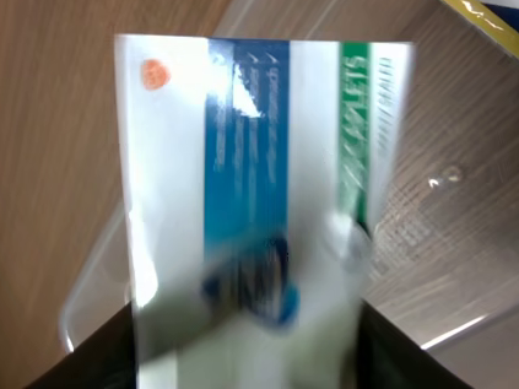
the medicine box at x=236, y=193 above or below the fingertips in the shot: Above.
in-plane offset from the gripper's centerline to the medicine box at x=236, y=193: Left: 3mm, up: 38mm.
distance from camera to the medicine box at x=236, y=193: 69mm.
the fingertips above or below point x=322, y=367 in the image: Above.
